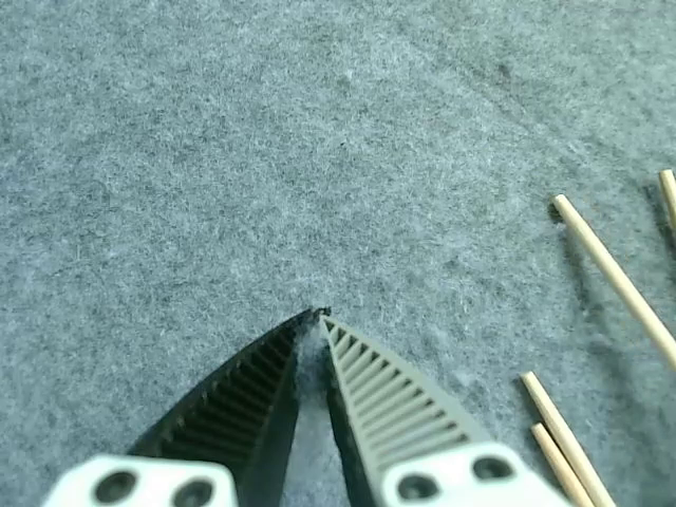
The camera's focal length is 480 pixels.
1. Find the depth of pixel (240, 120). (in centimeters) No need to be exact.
19
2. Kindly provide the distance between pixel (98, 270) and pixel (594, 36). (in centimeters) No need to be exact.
21
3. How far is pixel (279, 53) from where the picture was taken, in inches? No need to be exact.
8
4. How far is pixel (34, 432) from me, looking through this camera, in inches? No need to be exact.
7
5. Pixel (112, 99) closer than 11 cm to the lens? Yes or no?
no
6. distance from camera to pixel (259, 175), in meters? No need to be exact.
0.18
